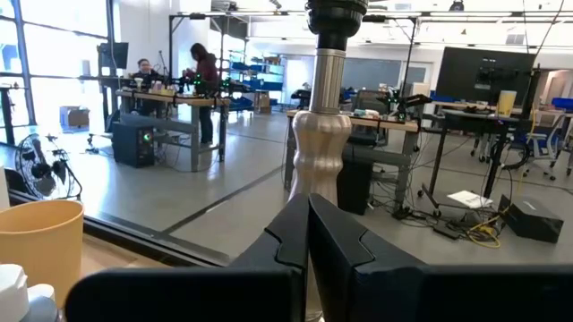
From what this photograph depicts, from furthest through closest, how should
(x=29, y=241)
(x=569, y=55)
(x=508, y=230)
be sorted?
(x=569, y=55)
(x=508, y=230)
(x=29, y=241)

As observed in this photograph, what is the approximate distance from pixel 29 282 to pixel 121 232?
0.164 meters

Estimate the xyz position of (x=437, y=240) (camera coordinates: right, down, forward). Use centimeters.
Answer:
(121.8, 65.0, 230.7)

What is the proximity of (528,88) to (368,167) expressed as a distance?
4.538ft

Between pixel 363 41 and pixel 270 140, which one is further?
pixel 270 140

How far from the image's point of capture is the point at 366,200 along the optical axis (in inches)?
103.34

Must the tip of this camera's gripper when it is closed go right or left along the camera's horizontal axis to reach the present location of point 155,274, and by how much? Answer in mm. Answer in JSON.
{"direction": "left", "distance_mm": 26}

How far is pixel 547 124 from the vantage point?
4.069 m

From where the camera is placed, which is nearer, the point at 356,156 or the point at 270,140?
the point at 356,156

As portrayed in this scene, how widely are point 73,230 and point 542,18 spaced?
551.8 cm

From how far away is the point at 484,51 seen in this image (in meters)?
2.343

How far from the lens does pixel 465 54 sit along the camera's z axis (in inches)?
93.75

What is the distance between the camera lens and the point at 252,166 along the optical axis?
371.2 centimetres

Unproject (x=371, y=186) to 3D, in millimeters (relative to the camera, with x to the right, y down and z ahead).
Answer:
(836, 269, 2822)

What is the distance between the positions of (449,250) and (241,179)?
2097 mm

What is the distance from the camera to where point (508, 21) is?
3963 mm

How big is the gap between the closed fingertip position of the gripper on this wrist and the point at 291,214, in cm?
2.5

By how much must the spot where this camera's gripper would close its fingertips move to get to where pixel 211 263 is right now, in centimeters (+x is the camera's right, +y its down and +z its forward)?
(-11.1, 12.5, 29.0)

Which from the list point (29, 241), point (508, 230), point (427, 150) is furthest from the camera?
point (427, 150)

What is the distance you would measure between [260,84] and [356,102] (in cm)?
188.5

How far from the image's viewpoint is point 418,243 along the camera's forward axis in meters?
2.237

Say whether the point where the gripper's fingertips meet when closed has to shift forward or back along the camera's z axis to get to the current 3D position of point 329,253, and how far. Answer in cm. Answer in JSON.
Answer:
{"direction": "back", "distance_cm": 3.6}

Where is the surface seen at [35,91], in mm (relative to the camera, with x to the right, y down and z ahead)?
(-3221, -866, 3713)

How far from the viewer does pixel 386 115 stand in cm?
287.0

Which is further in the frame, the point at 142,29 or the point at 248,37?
the point at 248,37

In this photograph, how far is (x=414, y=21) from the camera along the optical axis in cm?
418.8

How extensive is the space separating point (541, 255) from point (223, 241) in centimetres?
240.2
